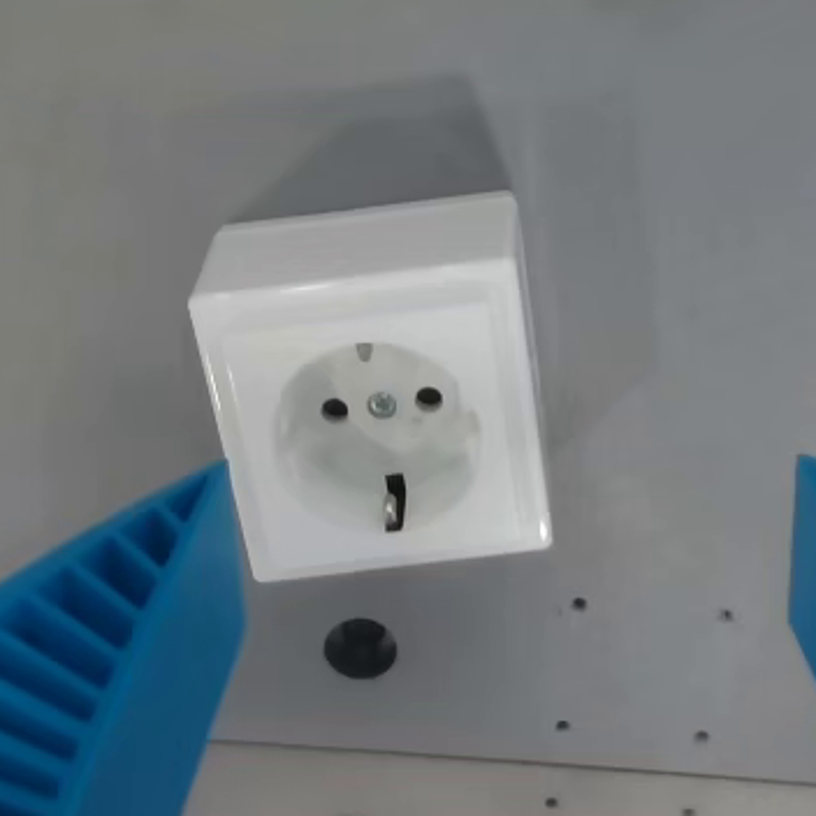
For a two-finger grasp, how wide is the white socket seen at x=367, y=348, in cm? Approximately 6.1 cm.
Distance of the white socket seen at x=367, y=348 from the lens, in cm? 26.4 cm.
